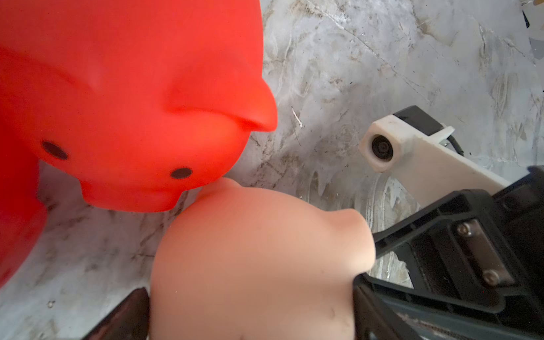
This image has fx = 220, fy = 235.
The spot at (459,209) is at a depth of 12.8 centimetres.
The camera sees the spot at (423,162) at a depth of 16.5 centimetres.
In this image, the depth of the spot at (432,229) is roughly 12.7 centimetres.
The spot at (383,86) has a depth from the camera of 24.9 centimetres.
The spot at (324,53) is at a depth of 21.5 centimetres.
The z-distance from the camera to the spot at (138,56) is 5.7 centimetres.
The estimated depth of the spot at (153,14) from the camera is 5.8 centimetres.
